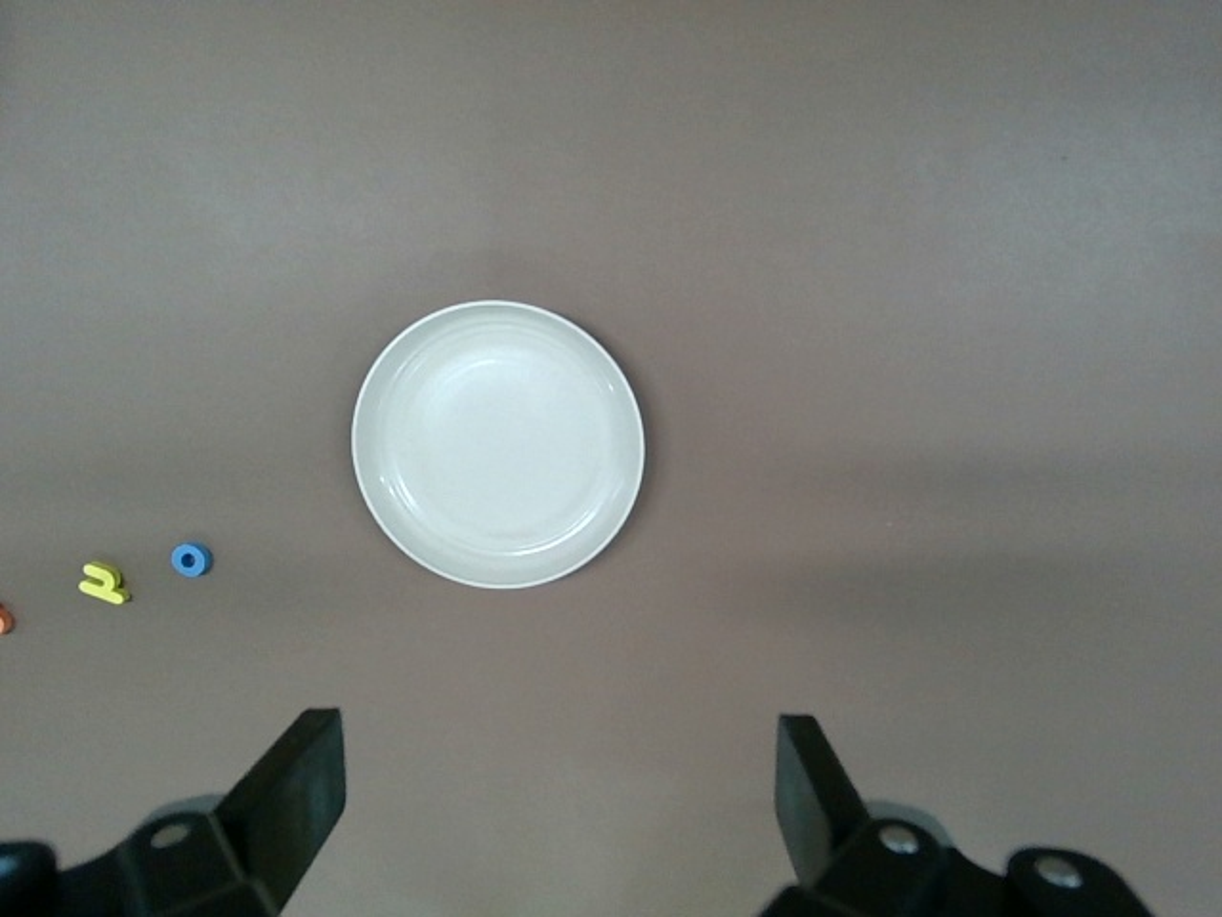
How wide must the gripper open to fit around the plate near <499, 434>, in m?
Approx. 0.200 metres.
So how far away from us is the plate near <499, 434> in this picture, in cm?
Approx. 52.1 centimetres.
